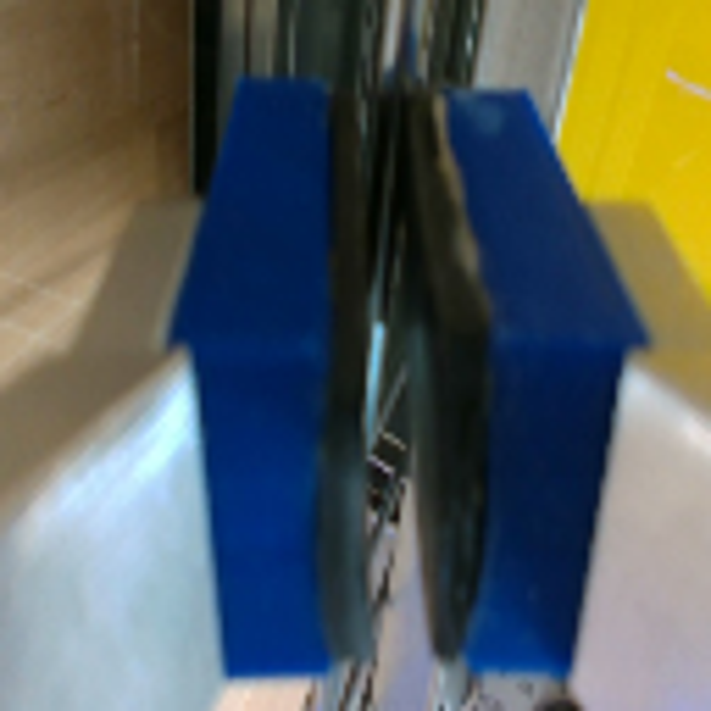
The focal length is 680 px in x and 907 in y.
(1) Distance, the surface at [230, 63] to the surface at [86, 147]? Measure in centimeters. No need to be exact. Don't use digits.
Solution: Six centimetres.
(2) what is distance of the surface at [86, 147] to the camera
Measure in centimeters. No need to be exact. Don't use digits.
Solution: Nineteen centimetres.
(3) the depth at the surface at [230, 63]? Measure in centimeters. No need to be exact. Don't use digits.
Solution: Twenty-three centimetres.
